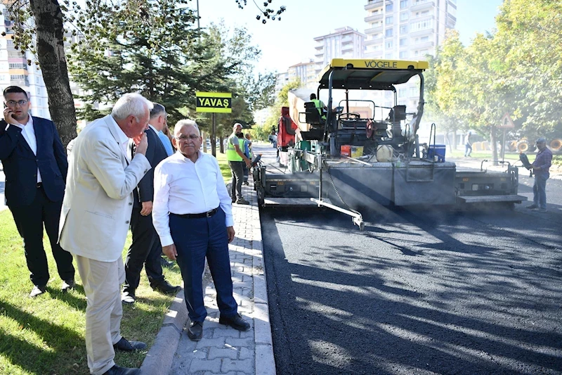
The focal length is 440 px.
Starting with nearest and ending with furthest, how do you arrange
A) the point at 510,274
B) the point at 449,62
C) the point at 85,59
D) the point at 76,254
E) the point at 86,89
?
the point at 76,254 < the point at 510,274 < the point at 85,59 < the point at 86,89 < the point at 449,62

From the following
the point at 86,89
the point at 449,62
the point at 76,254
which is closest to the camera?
the point at 76,254

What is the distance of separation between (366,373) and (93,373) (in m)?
1.87

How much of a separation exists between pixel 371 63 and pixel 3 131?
677cm

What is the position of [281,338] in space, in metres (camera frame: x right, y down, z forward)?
(0.00, 1.29, 3.76)

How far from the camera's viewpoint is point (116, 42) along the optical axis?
17.3 m

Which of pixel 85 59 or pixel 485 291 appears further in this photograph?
pixel 85 59

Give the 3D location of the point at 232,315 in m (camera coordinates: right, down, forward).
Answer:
(-0.41, 1.10, 3.77)

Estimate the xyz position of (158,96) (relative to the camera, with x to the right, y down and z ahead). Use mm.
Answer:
(-5192, -3838, 18594)

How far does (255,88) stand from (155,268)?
109 feet

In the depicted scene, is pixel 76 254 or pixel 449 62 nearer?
pixel 76 254

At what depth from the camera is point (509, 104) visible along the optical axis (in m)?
22.6

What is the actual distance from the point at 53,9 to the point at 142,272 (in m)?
3.85

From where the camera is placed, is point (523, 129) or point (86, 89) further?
point (523, 129)

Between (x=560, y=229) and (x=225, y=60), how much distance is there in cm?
1847

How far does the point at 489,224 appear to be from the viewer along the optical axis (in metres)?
8.02

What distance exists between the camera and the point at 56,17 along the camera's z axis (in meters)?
6.07

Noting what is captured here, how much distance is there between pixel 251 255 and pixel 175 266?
3.51ft

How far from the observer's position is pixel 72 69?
34.4 feet

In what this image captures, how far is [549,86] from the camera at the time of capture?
1778 centimetres

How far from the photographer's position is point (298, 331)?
3.89m

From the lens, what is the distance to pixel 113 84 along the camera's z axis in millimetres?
18125

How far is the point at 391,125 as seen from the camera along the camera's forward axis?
32.9 ft
